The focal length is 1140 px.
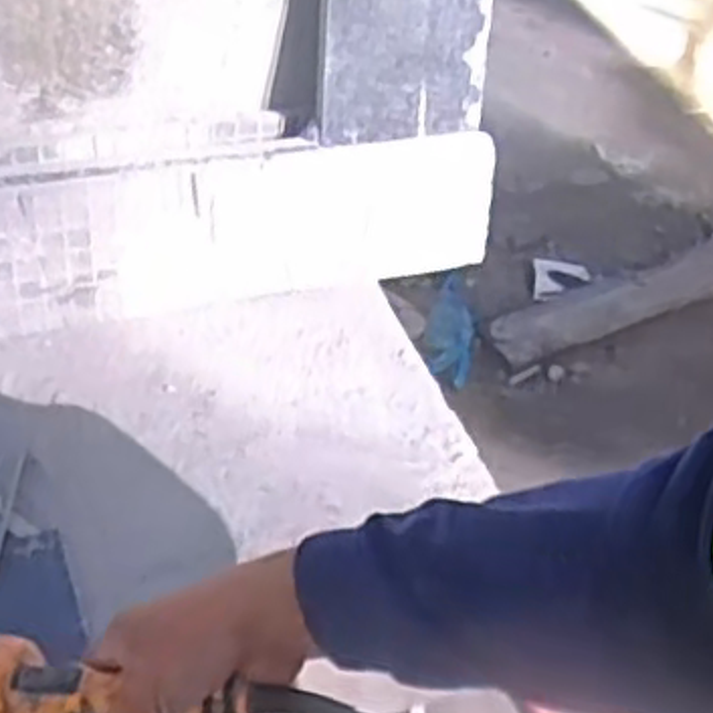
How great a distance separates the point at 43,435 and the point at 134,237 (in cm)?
18.4

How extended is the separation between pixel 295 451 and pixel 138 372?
153 millimetres

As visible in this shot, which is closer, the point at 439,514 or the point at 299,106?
the point at 439,514

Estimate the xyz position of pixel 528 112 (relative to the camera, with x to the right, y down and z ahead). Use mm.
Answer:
(395, -562, 2568)

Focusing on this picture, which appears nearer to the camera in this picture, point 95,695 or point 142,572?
point 95,695

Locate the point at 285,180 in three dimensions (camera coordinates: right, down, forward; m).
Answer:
(-0.063, -0.157, 1.005)

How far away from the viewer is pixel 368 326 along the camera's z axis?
1.029 metres

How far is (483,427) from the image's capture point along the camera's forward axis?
6.238 feet

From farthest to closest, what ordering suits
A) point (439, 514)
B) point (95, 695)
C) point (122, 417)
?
point (122, 417)
point (95, 695)
point (439, 514)

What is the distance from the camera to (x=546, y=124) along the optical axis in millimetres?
2554

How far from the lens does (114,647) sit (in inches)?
25.48

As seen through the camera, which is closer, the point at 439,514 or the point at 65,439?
the point at 439,514

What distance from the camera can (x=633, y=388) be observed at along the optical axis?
2085 mm

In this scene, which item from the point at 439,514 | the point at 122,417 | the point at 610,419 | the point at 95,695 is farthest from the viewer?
the point at 610,419

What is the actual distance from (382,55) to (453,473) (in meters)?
0.362

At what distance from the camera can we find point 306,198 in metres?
1.020

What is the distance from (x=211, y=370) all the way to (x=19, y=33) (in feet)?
1.056

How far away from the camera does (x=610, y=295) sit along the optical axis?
2205mm

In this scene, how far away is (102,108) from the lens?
3.148 ft

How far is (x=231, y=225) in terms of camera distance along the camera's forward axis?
1.009 m

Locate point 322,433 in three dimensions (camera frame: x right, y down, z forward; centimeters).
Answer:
(-2.8, 6.0, 95.0)

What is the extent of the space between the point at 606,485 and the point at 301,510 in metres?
0.397
